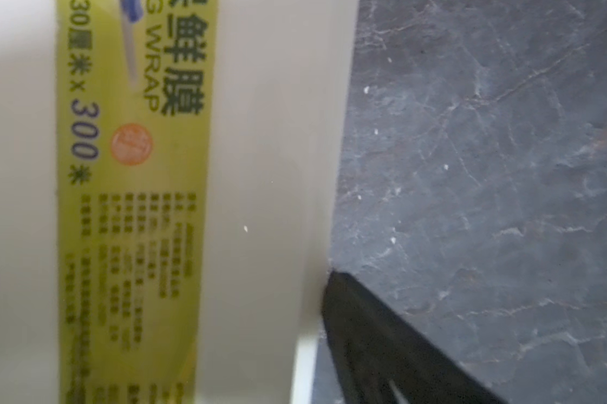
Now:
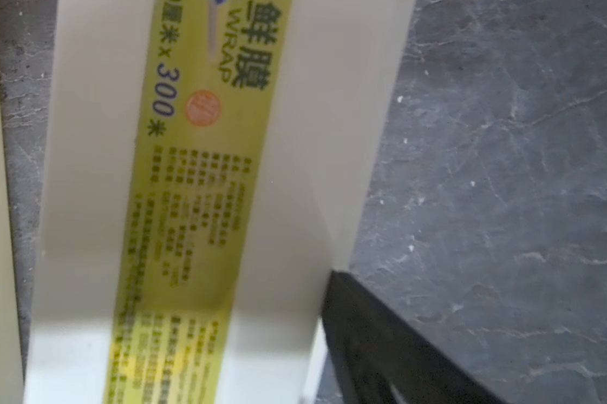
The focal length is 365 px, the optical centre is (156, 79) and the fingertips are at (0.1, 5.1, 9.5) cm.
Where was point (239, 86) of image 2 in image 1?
[170, 113]
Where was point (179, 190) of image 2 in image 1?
[117, 241]
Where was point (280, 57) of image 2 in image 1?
[212, 74]
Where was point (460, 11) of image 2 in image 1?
out of view
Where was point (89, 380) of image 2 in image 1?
out of view
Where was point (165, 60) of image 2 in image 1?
[79, 95]
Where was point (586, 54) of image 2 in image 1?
[540, 25]
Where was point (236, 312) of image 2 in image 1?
[202, 369]
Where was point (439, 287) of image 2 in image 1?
[425, 277]
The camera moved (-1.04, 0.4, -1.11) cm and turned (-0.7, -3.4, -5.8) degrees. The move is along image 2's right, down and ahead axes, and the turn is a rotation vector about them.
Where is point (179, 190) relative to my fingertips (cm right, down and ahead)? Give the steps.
Match in image 1: (117, 241)
Lens distortion: small
Corrected for the turn = (117, 241) rotated by (0.7, 3.4, 5.8) degrees = (123, 231)
Shift in x = 123 - 179 = -56 px
Pixels from centre = 123 - 156 = -33 px
Depth = (focal length · move right - pixels from centre · move ahead) / shift = (365 · (-1.04) - (-33) · (-1.11)) / (-56) = (-379.6 - 36.63) / (-56) = -416.23 / (-56) = 7.4 cm
Right of the camera ≈ 0.5 cm
Down from the camera ≈ 2.1 cm
Offset = (right, down, depth) - fingertips = (0.5, 2.1, 7.4) - (0.1, 5.1, 9.5) = (0.4, -3.0, -2.1) cm
Would the fingertips close on that exact spot? no
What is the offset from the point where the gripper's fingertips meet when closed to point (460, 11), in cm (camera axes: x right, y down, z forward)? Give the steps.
Match in image 1: out of view, so can't triangulate
Depth ≈ 16.7 cm
Right of the camera ≈ 14.0 cm
Down from the camera ≈ -2.9 cm
Offset = (right, down, depth) - fingertips = (14.0, -2.9, 16.7) - (0.1, 5.1, 9.5) = (13.9, -8.0, 7.2) cm
Would the fingertips close on that exact spot? no
